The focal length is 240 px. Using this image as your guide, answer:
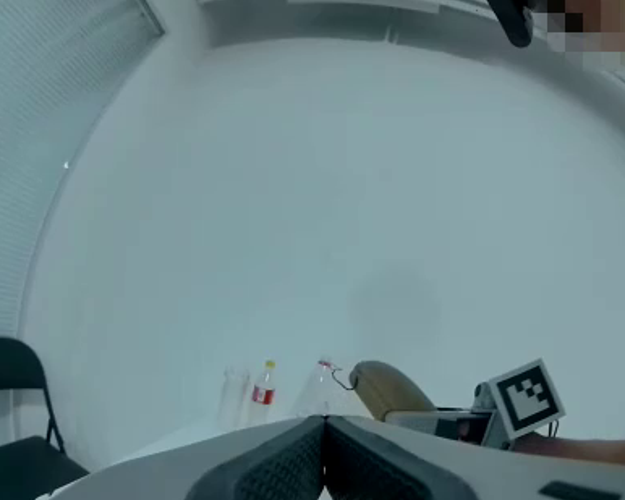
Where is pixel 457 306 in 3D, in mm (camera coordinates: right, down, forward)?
(451, 163, 673)

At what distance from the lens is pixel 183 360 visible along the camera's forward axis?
2.329 ft

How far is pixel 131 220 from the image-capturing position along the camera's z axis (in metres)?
0.940

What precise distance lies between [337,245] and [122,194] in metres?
1.025

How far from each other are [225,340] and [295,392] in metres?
0.276

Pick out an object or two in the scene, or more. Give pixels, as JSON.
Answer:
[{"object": "glasses case", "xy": [389, 389]}]

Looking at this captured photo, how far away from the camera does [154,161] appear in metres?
1.047

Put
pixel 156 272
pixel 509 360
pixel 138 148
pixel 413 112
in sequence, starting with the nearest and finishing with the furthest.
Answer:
1. pixel 509 360
2. pixel 156 272
3. pixel 413 112
4. pixel 138 148

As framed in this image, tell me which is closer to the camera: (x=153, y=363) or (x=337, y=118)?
(x=153, y=363)

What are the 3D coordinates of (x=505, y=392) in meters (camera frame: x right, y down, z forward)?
(0.202, 0.139, 0.182)

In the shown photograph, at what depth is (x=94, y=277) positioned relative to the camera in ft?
2.860

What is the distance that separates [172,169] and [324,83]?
31.08 inches

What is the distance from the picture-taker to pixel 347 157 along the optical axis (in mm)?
907

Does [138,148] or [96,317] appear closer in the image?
[96,317]

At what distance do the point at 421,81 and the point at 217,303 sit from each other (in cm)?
131.7

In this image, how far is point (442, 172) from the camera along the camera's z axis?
2.765 ft

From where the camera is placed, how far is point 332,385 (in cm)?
63.9

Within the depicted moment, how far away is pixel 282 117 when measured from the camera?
1028mm
